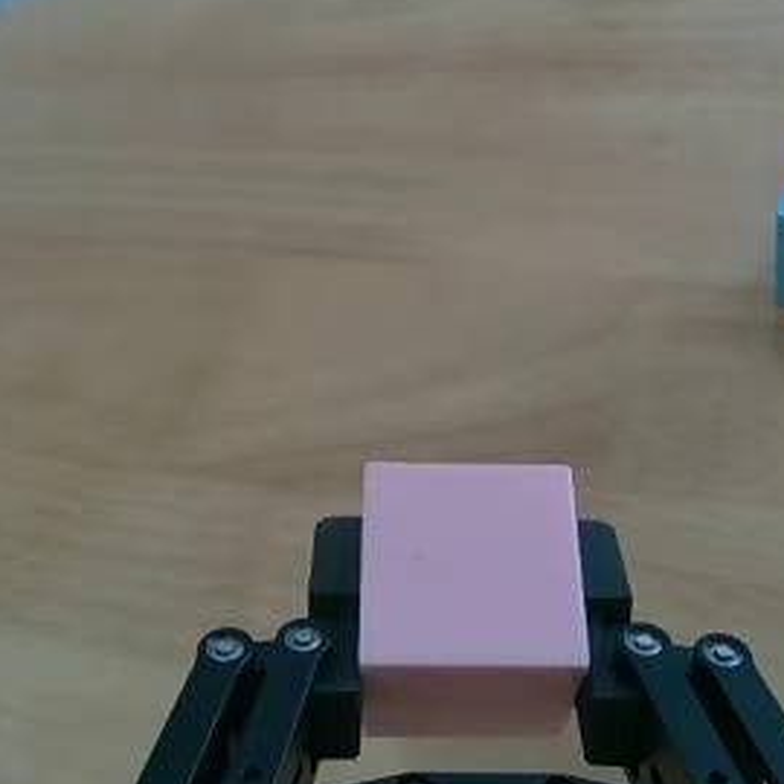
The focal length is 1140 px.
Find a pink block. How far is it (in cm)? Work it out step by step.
Pixel: (474, 614)
Edge pixels: (474, 466), (474, 733)
Size in pixels = 733 − 466 = 267 px
Physical size ≈ 3.6 cm
Depth = focal length × physical size / size in pixels = 1140 × 3.6 / 267 = 15.4 cm
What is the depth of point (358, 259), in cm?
32.0
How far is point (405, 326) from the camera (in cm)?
29.8
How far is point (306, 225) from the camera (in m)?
0.33
